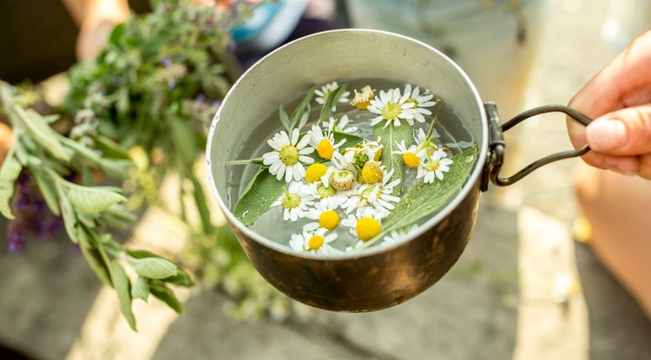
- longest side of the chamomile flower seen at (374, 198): 27 millimetres
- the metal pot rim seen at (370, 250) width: 111 millimetres
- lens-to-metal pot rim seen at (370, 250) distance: 343 millimetres
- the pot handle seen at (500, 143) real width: 33 millimetres
